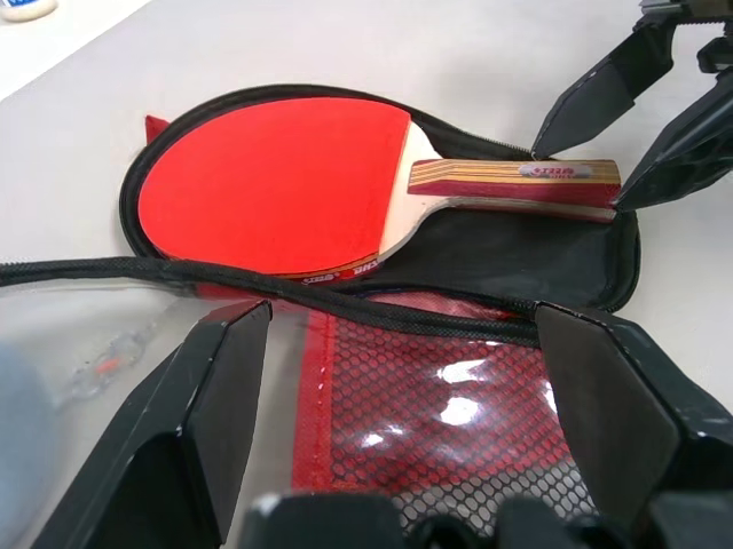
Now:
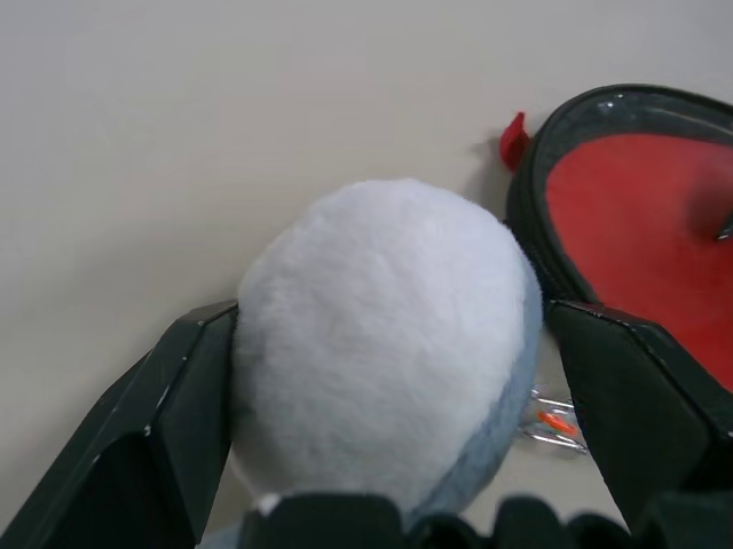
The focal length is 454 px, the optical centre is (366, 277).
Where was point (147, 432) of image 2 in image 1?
on the gripper
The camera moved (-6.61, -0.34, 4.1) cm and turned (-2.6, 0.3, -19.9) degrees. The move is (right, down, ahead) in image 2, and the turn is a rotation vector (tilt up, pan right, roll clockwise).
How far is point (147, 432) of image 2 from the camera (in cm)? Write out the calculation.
In image 1: it moves with the camera, so can't triangulate
Depth ≈ 5.7 cm
